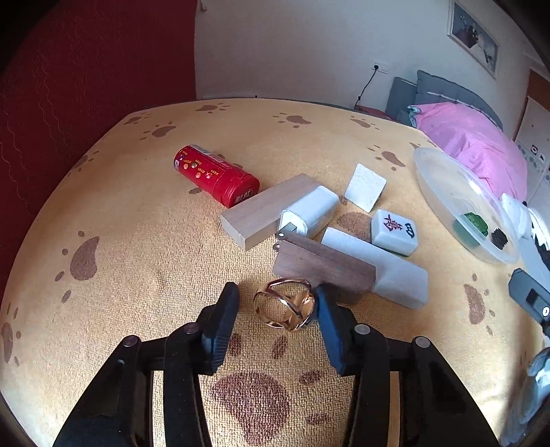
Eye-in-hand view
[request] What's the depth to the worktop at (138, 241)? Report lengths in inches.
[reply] around 6 inches
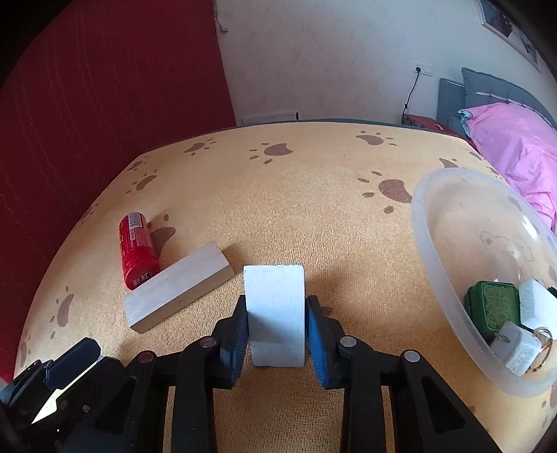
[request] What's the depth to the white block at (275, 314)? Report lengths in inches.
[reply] around 4 inches
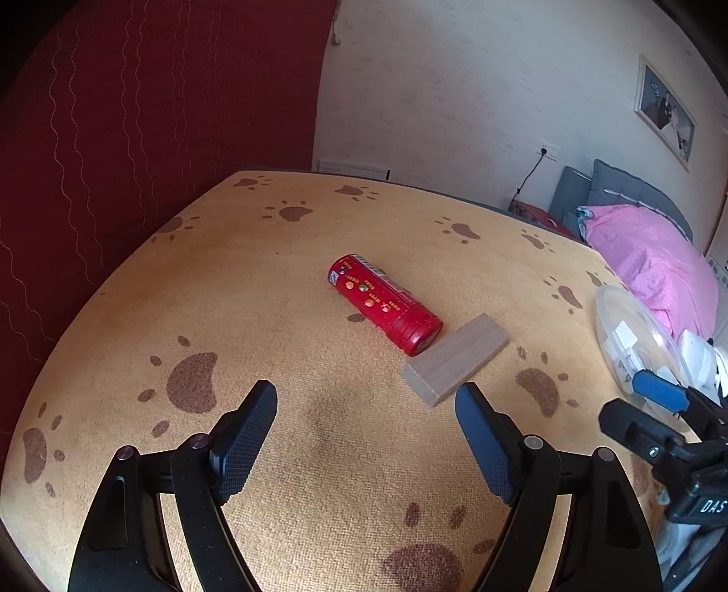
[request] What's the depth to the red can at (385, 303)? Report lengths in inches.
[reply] around 7 inches
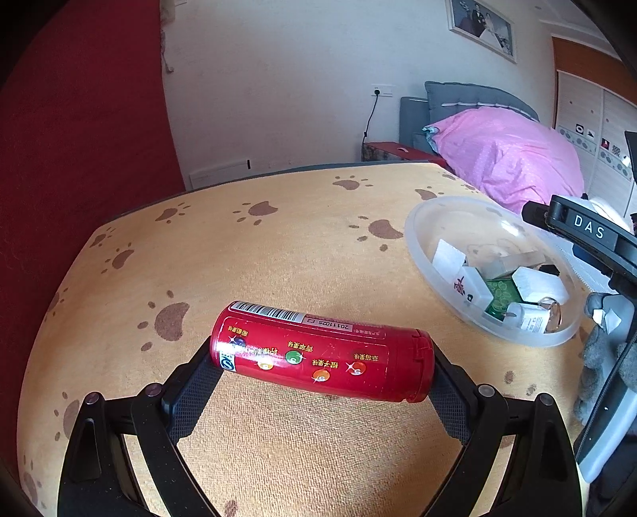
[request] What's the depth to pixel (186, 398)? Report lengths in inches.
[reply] around 3 inches
